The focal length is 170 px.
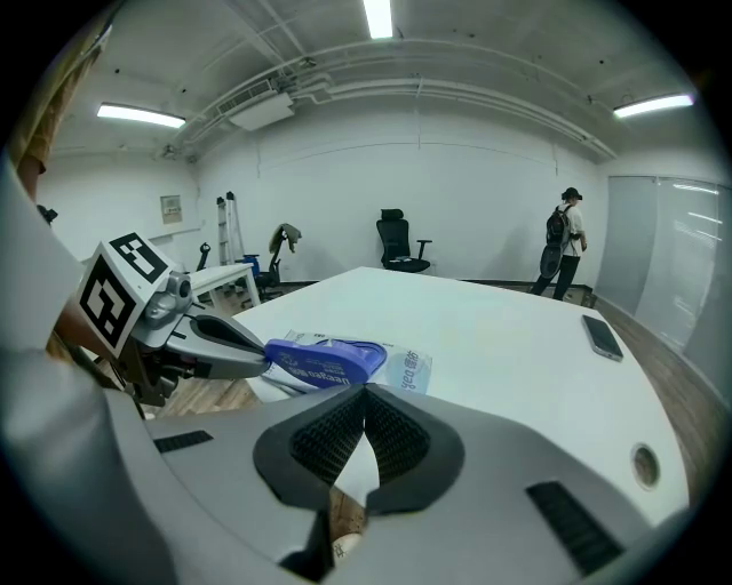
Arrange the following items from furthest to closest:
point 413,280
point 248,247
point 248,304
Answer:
1. point 248,247
2. point 248,304
3. point 413,280

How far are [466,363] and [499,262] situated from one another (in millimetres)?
2956

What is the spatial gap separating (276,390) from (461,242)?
2.777 meters

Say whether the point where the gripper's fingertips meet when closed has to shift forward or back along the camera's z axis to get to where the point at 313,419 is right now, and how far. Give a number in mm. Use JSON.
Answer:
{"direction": "back", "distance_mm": 27}

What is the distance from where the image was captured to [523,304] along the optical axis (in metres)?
0.377

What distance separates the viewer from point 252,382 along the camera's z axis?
0.667ft

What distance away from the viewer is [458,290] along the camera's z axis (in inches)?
19.20

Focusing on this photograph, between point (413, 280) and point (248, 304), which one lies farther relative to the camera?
point (248, 304)

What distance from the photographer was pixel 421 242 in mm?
2178

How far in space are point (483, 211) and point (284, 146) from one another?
3148 millimetres

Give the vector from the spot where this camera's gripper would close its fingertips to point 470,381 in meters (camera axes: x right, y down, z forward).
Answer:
(0.147, 0.058, 0.093)

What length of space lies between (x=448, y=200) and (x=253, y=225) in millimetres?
3171

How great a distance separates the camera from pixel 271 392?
192 mm

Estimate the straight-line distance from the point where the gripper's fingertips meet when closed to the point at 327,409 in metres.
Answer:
0.026

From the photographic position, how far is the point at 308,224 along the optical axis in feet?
8.123

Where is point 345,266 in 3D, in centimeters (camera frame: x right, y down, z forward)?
(-32.8, -50.3, 269.4)

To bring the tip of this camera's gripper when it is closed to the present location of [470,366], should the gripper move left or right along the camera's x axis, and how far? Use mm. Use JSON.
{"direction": "right", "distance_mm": 160}

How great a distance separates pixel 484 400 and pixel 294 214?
2.971m

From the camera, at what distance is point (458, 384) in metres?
0.197

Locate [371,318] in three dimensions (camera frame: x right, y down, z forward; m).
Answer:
(0.010, 0.043, 0.369)

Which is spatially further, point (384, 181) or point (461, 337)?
point (384, 181)

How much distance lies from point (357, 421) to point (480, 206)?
2920mm

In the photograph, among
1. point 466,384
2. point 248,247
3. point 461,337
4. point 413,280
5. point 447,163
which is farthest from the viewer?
point 248,247

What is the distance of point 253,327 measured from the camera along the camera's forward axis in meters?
0.349

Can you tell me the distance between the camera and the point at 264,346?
16.1 cm

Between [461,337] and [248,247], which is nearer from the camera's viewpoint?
[461,337]

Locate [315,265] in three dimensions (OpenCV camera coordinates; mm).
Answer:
(-849, -541, 2750)
